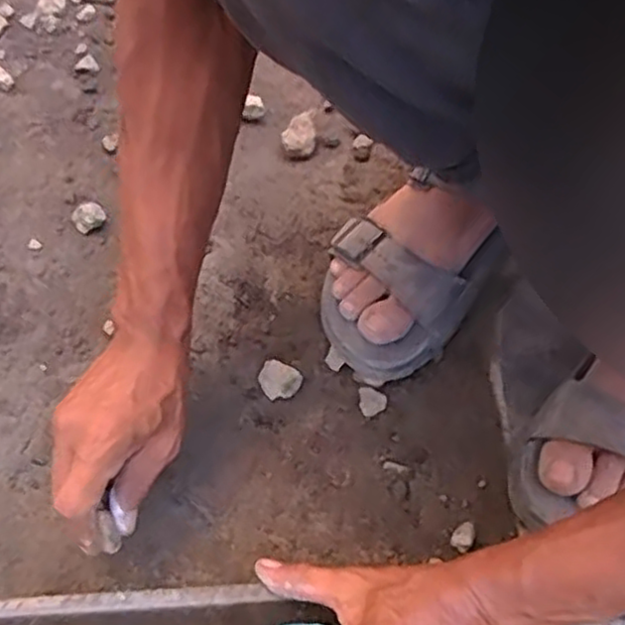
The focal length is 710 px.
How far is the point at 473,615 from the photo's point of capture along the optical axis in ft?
1.20

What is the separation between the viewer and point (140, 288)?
1.383 ft

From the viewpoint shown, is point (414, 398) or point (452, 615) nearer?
point (452, 615)

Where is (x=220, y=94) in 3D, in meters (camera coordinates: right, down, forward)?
(-0.052, -0.120, 0.409)

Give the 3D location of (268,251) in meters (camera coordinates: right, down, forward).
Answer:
(-0.038, -0.050, 0.612)

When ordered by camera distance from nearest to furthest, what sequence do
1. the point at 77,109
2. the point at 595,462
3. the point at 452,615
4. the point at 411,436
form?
the point at 452,615 < the point at 595,462 < the point at 411,436 < the point at 77,109

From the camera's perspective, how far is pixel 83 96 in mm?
698

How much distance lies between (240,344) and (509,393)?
0.20m

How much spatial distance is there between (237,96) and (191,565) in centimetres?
29.3

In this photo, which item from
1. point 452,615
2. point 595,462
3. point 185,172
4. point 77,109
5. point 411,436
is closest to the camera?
point 452,615

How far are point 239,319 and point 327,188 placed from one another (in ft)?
0.54

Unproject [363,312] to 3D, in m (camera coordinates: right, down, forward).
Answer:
(0.038, 0.001, 0.539)

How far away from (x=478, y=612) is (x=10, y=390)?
358mm

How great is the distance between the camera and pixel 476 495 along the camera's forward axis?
47.1 cm

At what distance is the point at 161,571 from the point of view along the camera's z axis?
0.45 m

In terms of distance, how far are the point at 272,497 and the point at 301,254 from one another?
8.71 inches

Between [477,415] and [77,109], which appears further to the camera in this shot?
[77,109]

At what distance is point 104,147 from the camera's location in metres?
0.66

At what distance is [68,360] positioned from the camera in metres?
0.53

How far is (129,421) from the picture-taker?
0.39 metres

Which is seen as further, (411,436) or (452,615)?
(411,436)

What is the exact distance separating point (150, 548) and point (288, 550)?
0.09 m

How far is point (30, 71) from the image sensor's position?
0.71m
